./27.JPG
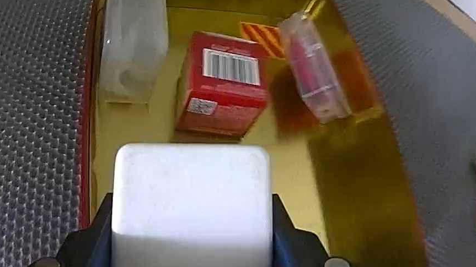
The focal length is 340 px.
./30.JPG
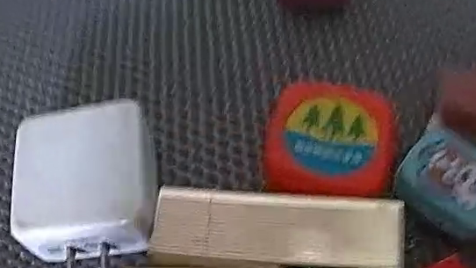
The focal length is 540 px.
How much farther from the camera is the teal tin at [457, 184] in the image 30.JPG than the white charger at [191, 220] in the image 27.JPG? 81 mm
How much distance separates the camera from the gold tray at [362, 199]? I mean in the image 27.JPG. about 197 mm
